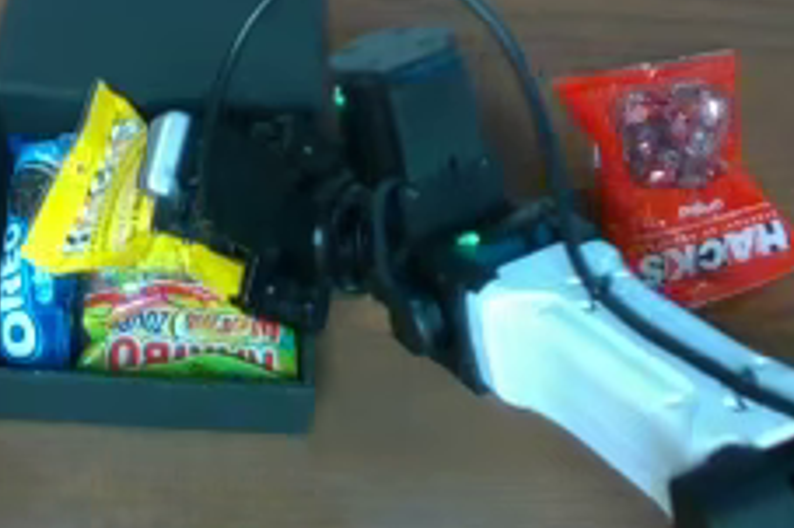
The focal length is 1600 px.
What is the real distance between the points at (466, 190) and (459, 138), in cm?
2.5
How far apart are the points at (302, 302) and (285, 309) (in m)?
0.014
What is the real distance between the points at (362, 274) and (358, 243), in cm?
2.6
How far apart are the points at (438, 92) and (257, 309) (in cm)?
16.2
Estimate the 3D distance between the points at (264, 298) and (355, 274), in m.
0.051
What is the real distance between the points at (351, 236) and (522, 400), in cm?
15.0
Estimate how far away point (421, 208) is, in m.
0.713
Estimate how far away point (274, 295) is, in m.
0.816
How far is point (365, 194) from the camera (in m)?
0.774
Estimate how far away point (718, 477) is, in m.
0.498
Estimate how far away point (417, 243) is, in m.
0.720
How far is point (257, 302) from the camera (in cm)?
80.8
